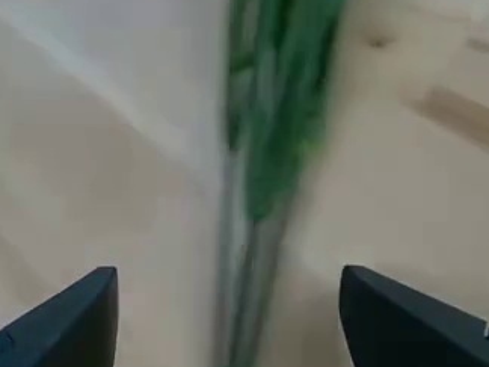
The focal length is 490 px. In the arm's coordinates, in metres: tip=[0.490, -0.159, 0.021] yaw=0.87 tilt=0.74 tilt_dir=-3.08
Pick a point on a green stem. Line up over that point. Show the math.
Green stem: at (260, 218)
Spot straight below the gripper: (279, 285)
Error right in the image ≈ -0.005 m
Error up in the image ≈ 0.018 m
Image right, in the arm's axes = (cos(yaw), sin(yaw)) = (cos(0.87), sin(0.87)) = (0.645, 0.764)
Image up, in the arm's axes = (-sin(yaw), cos(yaw)) = (-0.764, 0.645)
Move = error right × image right + error up × image up = -0.005 × (0.645, 0.764) + 0.018 × (-0.764, 0.645) = (-0.017, 0.008) m
New position = tip + move = (0.490, -0.159) + (-0.017, 0.008) = (0.473, -0.151) m
Length of the move = √((-0.017)² + 0.008²) = 0.019 m
Lined up before moving (within 0.02 m)? 0.019 < 0.02, so yes
